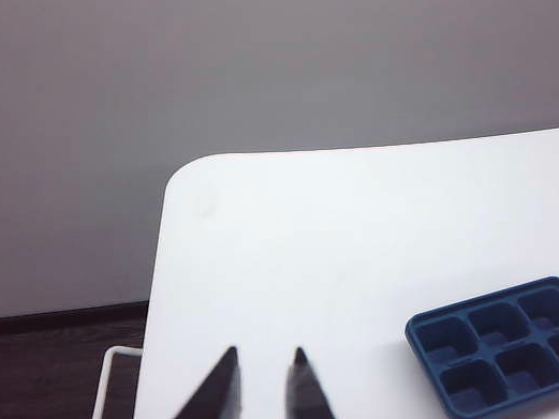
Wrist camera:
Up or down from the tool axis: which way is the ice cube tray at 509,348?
Down.
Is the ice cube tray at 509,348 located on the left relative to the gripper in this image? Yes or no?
No.
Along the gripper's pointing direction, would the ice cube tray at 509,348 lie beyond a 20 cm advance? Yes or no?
No.
